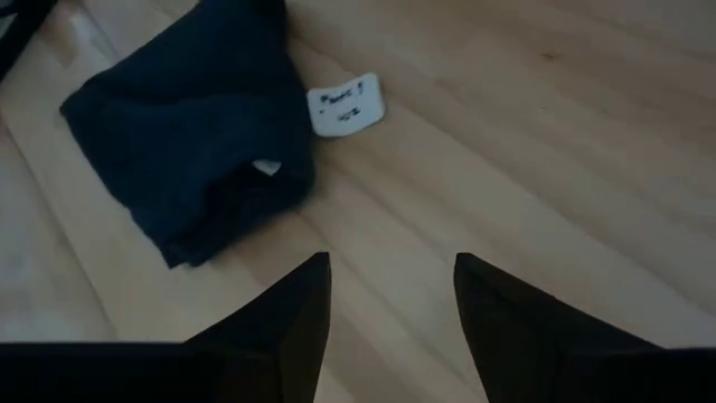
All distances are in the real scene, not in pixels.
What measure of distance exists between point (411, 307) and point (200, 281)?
147 mm

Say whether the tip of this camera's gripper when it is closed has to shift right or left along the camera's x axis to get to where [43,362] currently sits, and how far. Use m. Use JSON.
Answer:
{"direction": "left", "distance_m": 0.041}

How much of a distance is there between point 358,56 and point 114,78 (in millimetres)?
165

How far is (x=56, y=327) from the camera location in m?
0.295

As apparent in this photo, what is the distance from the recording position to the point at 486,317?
0.277ft

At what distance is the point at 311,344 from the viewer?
0.079 meters

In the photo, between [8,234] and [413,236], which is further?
[8,234]

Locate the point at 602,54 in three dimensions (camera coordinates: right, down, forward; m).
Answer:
(0.122, -0.076, 0.183)

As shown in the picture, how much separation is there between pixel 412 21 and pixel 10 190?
16.71 inches

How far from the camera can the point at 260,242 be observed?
23.6 centimetres

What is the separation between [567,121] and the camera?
0.596 ft

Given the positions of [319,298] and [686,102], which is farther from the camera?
[686,102]

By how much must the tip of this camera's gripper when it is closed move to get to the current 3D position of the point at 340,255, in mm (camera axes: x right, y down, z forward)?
(-23, 12, 103)

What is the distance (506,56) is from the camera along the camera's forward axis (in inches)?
7.92

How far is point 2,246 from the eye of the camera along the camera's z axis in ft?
1.145

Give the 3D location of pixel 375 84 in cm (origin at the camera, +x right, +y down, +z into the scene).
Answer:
(0.9, -7.5, 22.9)

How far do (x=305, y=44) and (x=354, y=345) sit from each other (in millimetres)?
203

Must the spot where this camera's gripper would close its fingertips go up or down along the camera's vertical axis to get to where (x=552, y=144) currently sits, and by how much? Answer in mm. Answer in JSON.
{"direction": "up", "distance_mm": 48}

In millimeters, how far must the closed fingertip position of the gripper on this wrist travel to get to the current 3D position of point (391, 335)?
97

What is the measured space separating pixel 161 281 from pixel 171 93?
0.132 meters

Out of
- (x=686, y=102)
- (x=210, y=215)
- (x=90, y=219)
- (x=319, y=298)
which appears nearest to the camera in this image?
(x=319, y=298)

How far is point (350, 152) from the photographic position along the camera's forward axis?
22.5cm

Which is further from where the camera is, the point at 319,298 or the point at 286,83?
the point at 286,83

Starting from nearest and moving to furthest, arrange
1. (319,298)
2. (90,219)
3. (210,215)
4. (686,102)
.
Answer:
(319,298) → (686,102) → (210,215) → (90,219)

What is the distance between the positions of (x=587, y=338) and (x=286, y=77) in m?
0.232

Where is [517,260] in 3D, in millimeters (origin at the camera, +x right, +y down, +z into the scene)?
(76, 28, 177)

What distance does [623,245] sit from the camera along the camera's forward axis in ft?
0.530
